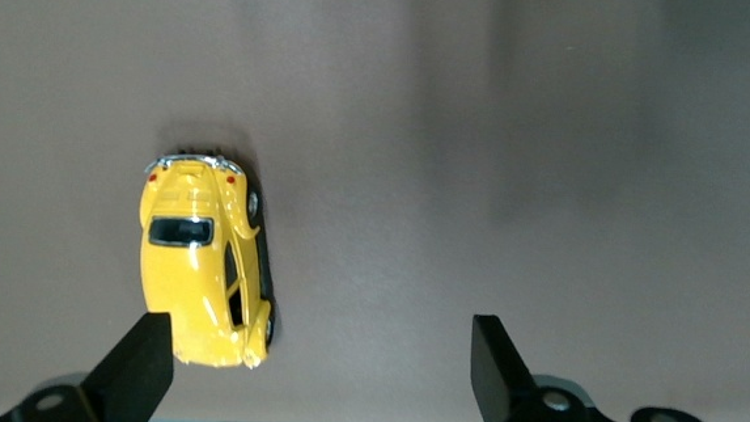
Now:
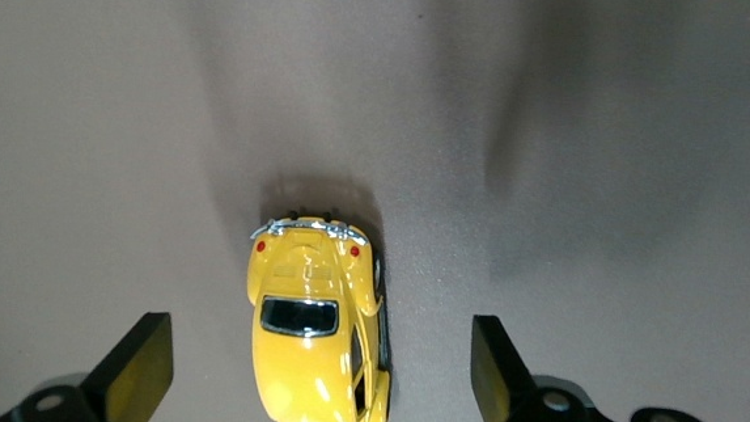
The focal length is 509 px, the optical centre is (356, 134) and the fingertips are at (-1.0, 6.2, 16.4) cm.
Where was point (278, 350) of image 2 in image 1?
[162, 260]
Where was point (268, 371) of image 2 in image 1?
[153, 278]
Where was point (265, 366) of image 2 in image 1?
[150, 274]
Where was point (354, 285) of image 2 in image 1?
[229, 207]
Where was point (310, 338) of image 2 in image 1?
[189, 247]
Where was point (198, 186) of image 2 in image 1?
[100, 129]
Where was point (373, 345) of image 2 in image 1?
[250, 267]
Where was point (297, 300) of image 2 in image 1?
[180, 218]
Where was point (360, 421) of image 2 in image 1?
[237, 332]
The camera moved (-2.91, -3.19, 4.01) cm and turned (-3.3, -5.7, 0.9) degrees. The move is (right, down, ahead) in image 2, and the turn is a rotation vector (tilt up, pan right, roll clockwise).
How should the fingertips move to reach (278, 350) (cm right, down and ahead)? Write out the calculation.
Match in image 1: (162, 260)
Lens distortion: small
With the camera's turn undone = (162, 260) rotated by (3.3, 5.7, -0.9) degrees = (222, 228)
Disparity in y = 228 - 350 = -122 px
Pixels from centre = 228 - 134 = 94 px
Depth = (focal length * move down - pixels from centre * move ahead) / disparity = (509 * (-3.19) - 94 * 4.01) / (-122) = (-1623.71 - 376.94) / (-122) = -2000.65 / (-122) = 16.4 cm
Right of the camera = (x - centre x) * depth / focal length = (278 - 356) * 16.4 / 509 = -2.5 cm
Down from the camera = (y - centre y) * depth / focal length = (350 - 134) * 16.4 / 509 = 7.0 cm
Offset = (right, down, depth) - fingertips = (-2.5, 7.0, 16.4) - (-1.0, 6.2, 16.4) = (-1.5, 0.8, 0.0) cm
Would closing now pinch that exact spot? yes
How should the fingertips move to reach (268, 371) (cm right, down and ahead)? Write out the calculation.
Match in image 1: (153, 278)
Lens distortion: small
With the camera's turn undone = (153, 278) rotated by (3.3, 5.7, -0.9) degrees = (214, 245)
Disparity in y = 245 - 371 = -126 px
Pixels from centre = 245 - 134 = 111 px
Depth = (focal length * move down - pixels from centre * move ahead) / disparity = (509 * (-3.19) - 111 * 4.01) / (-126) = (-1623.71 - 445.11) / (-126) = -2068.82 / (-126) = 16.4 cm
Right of the camera = (x - centre x) * depth / focal length = (268 - 356) * 16.4 / 509 = -2.8 cm
Down from the camera = (y - centre y) * depth / focal length = (371 - 134) * 16.4 / 509 = 7.6 cm
Offset = (right, down, depth) - fingertips = (-2.8, 7.6, 16.4) - (-1.0, 6.2, 16.4) = (-1.8, 1.4, 0.0) cm
Would closing now pinch that exact spot? maybe
